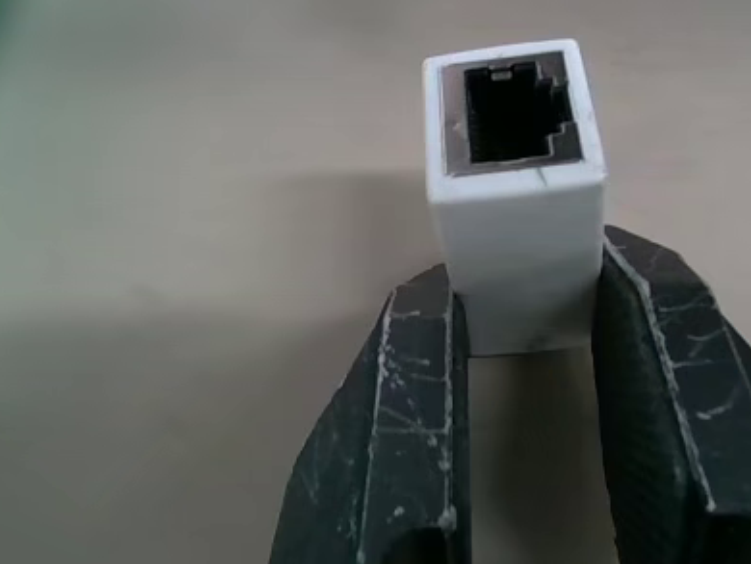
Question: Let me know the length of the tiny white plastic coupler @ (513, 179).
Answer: ~3.8 centimetres

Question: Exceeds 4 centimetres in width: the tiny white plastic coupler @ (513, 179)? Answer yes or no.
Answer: No

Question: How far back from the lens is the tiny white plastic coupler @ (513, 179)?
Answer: ~7.7 centimetres

